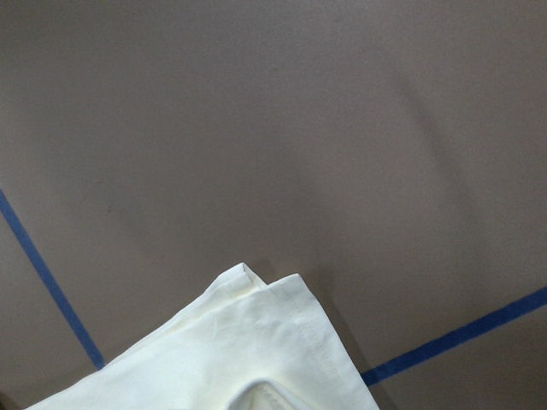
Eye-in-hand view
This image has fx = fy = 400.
Judging from the image, how far is the spot at pixel (114, 47) from the spot at pixel (201, 326)?
A: 19.9 cm
B: 36.0 cm
A
What distance is there between the spot at pixel (387, 275) and the spot at pixel (161, 153)?
A: 9.1 cm
B: 17.0 cm
B
Between the spot at pixel (510, 375) and the spot at pixel (511, 389), how far is it? Measure in cm.
0.9 cm
What depth does the camera see the spot at pixel (510, 375) at?
A: 24.0 cm
B: 46.5 cm
A
How far back from the lens is the spot at pixel (511, 389)?
A: 8.0 cm
B: 13.9 cm
C: 24.1 cm
D: 41.7 cm
C
Estimate how far from the lens the spot at pixel (114, 47) is.
A: 14.7 cm
B: 8.0 cm
C: 4.4 cm
D: 26.8 cm
D
What distance is the spot at pixel (89, 71) from the camera at?
A: 108.9 cm
B: 27.3 cm
C: 13.7 cm
D: 54.6 cm
B
